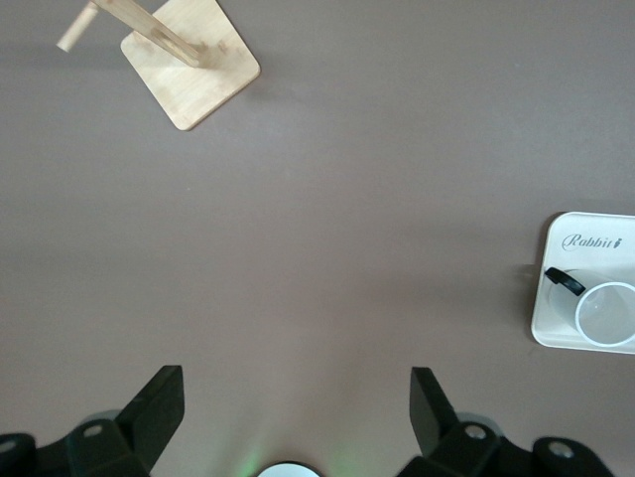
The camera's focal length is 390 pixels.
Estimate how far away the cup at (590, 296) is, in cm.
57.7
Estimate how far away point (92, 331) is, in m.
0.683
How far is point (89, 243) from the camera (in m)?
0.653
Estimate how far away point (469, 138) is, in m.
0.581
